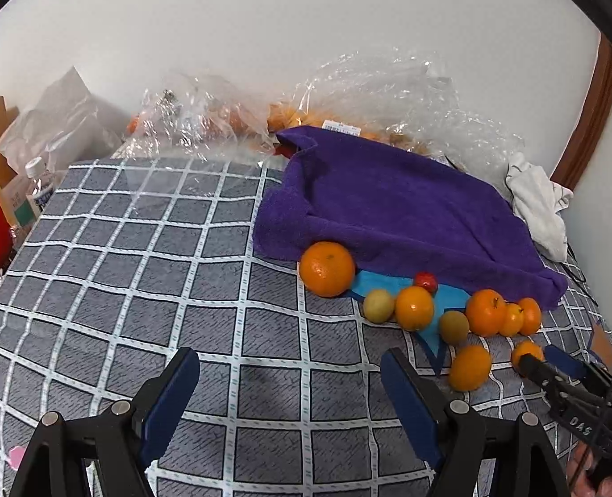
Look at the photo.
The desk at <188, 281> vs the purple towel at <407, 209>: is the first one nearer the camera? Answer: Yes
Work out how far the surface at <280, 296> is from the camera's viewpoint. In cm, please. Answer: 19.3 centimetres
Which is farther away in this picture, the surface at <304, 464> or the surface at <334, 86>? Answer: The surface at <334, 86>
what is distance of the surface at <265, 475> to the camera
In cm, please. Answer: 10.7 centimetres
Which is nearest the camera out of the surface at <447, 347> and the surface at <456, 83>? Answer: The surface at <447, 347>
